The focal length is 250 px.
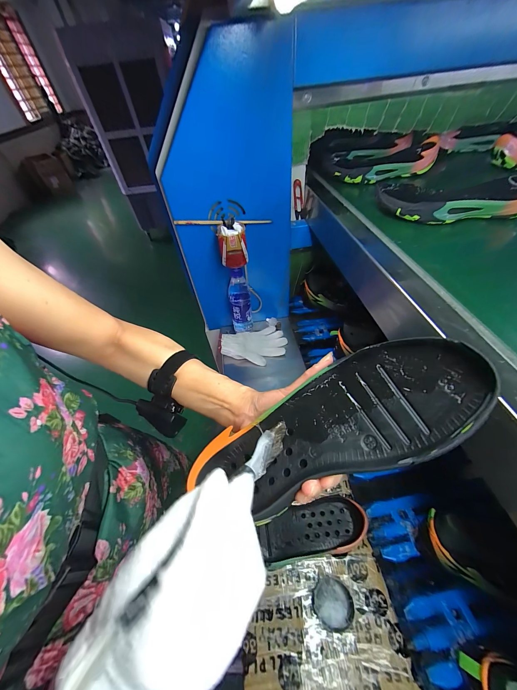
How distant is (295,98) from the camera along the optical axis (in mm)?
478

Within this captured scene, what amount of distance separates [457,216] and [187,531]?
56.6 cm

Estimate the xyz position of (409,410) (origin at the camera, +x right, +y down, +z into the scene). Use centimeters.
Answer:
(12.5, 5.4, 20.6)

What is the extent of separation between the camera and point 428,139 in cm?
57.4

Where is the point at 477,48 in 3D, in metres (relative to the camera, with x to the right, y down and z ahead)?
(0.579, -0.782, 0.659)

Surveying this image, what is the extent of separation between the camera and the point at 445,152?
65.4 cm

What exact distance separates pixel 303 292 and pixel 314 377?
75.1cm

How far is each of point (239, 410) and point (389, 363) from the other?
6.61 inches

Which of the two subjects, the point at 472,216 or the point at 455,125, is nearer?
the point at 472,216

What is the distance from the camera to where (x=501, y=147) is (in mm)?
550

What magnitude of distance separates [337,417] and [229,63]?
0.639 metres

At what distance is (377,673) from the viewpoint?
0.355 metres

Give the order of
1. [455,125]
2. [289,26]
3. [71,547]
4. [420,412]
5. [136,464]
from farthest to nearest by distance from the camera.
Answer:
[455,125]
[289,26]
[136,464]
[71,547]
[420,412]

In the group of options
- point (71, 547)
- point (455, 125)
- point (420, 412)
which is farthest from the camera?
point (455, 125)

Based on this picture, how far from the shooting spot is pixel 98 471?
10.93 inches

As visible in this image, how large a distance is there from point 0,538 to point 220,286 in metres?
0.661

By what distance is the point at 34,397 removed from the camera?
0.180 meters

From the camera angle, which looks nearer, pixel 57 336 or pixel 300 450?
pixel 300 450

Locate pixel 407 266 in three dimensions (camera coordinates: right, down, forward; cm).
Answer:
(20.8, -11.0, 34.9)

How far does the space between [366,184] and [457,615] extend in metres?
0.830

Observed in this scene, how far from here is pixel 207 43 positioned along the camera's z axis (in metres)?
0.437

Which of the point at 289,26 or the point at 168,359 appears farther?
the point at 289,26

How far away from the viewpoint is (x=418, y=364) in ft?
0.694
